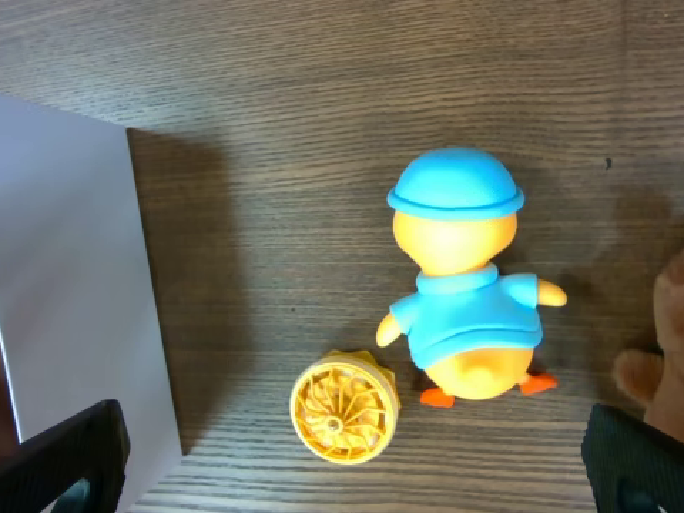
- The blue cap — how long is it?
(a) 1 inch (b) 2 inches
- b
- The yellow wheel — how wide is it in reality?
(a) 1 inch (b) 2 inches
- b
- camera to the yellow wheel distance pls
(a) 8 inches (b) 15 inches
- a
